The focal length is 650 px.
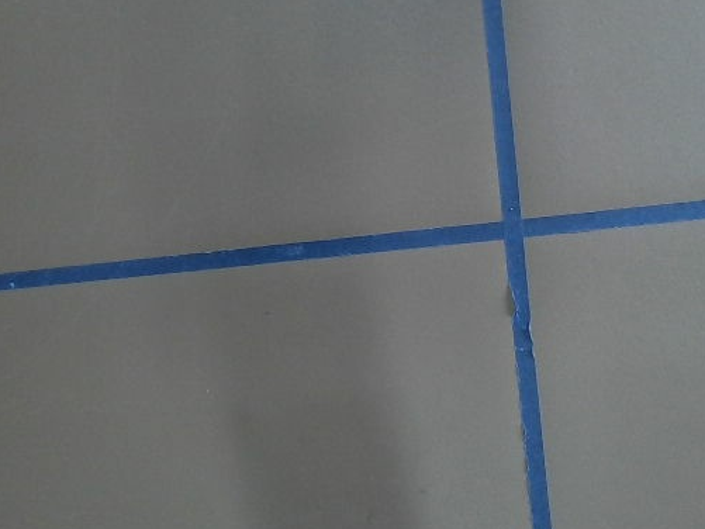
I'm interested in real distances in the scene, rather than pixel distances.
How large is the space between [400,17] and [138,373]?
0.819 feet

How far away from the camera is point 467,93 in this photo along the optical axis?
0.354 m

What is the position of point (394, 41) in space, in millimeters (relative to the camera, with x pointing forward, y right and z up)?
(358, 23, 124)

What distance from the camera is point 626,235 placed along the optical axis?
1.136ft

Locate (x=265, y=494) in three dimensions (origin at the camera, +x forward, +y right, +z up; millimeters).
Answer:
(372, -49, -130)

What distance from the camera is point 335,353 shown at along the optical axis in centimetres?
36.6

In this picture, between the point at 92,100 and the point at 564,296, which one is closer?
the point at 564,296

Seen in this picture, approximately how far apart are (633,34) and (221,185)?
24.1 centimetres

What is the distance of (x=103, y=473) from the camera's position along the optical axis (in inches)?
15.07

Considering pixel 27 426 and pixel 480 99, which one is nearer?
pixel 480 99

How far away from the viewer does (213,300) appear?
1.224 ft

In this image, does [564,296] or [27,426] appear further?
[27,426]

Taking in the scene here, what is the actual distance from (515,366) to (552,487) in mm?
69

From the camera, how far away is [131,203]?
0.377 metres

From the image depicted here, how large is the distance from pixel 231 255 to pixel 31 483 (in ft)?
0.585

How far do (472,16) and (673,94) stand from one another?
0.117m

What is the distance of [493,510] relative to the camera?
35.8 cm

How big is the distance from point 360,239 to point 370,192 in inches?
1.07

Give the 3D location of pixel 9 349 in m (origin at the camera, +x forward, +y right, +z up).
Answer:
(0.388, -0.200, -0.050)

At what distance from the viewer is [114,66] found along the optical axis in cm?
37.7

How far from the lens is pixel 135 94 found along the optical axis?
376 millimetres
